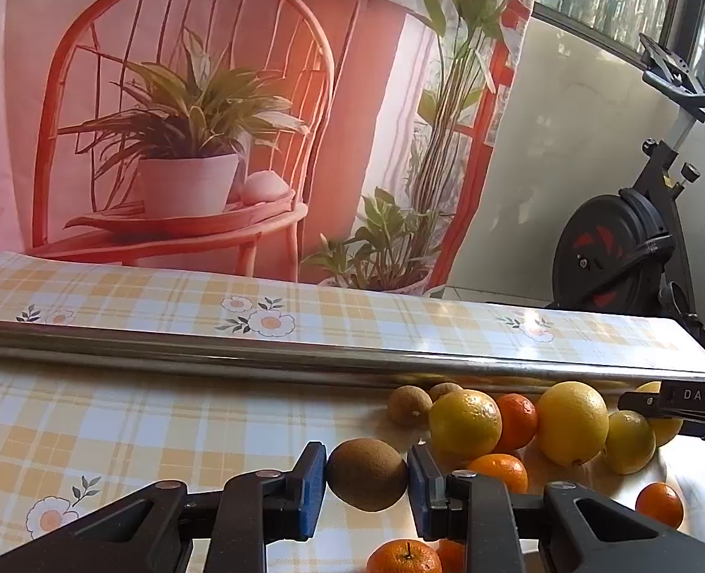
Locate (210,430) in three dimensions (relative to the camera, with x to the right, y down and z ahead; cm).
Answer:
(-8.6, 8.5, 25.6)

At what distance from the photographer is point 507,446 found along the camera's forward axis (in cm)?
27.2

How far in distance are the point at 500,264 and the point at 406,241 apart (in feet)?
2.38

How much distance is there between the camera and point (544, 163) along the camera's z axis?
1.38 meters

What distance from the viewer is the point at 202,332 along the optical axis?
340 mm

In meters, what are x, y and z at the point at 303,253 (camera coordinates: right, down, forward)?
(-0.084, -0.056, 0.778)

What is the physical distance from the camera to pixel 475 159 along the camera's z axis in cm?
96.0

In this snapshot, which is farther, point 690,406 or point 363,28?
point 363,28

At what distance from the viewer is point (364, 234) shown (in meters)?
0.85

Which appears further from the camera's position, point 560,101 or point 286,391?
point 560,101

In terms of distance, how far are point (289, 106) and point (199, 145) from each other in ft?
0.47

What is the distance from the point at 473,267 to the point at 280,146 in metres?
1.04

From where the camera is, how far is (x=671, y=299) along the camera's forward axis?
752 millimetres

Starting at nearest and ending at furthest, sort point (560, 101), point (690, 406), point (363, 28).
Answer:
point (690, 406)
point (363, 28)
point (560, 101)

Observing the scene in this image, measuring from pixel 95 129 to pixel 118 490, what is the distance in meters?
0.41

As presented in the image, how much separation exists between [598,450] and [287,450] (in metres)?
0.20

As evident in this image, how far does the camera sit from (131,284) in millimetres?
381

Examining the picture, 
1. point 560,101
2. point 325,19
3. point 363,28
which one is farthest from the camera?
point 560,101

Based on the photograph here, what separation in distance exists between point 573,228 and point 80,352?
142.7cm

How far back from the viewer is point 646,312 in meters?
1.02

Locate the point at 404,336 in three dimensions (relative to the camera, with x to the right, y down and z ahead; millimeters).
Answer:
(45, 42, 389)

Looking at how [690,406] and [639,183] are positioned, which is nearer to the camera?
[690,406]

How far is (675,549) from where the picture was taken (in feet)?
0.18
